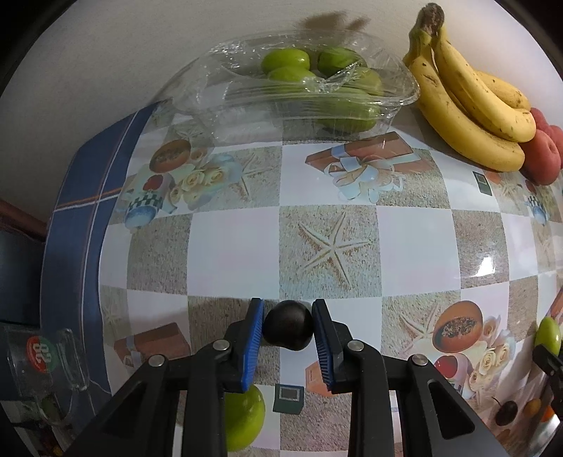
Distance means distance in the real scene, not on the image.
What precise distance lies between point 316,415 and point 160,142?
294 mm

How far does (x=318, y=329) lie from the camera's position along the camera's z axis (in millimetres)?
94

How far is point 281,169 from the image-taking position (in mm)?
158

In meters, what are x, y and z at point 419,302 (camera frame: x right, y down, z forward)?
(0.091, 0.037, 0.124)

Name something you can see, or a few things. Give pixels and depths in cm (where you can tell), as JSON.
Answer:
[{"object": "small dark plum", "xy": [289, 330], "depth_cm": 10.5}, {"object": "green fruit", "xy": [245, 418], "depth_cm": 9.6}, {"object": "glass", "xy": [46, 355]}]

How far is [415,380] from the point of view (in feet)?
0.17

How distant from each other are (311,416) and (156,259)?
0.550 ft

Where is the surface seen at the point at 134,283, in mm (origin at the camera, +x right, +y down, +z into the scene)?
(-129, 31, 151)

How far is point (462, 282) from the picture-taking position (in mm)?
120

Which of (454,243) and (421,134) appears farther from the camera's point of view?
(421,134)

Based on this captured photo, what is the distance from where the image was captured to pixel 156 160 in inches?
7.31

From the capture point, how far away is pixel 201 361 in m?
0.06

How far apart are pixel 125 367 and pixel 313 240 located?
20.7cm

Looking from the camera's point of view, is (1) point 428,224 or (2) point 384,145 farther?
(2) point 384,145

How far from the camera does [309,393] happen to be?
12.1 centimetres

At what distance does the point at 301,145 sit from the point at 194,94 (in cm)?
10.9

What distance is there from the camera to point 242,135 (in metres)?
0.17

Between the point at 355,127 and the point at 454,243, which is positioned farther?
the point at 355,127
